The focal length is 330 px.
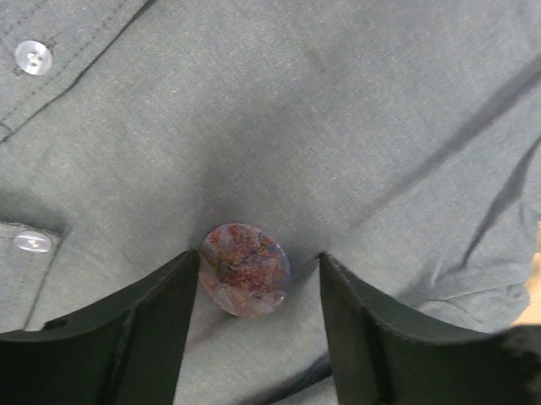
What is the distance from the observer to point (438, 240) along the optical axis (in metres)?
0.161

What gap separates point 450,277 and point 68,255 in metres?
0.181

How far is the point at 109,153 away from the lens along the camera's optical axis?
0.131 meters

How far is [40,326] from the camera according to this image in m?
0.148

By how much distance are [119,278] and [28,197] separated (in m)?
0.049

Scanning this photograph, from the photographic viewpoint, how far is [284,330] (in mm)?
164

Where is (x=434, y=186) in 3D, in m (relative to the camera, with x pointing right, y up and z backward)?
(0.074, 0.009, -0.153)

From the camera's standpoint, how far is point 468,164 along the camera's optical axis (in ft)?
0.499

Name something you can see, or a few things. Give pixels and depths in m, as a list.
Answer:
- garment (355, 118): 0.140 m
- brooch (245, 270): 0.148 m

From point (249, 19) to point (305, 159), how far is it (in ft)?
0.192

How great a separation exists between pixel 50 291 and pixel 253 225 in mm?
94

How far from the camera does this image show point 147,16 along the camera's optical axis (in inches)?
4.71

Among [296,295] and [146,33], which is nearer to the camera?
[146,33]

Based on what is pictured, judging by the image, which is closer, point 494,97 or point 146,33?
point 146,33

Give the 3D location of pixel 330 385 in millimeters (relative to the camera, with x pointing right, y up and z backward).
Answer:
(28, -94, -170)

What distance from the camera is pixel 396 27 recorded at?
0.433 feet

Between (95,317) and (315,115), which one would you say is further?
(315,115)

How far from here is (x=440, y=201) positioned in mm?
156
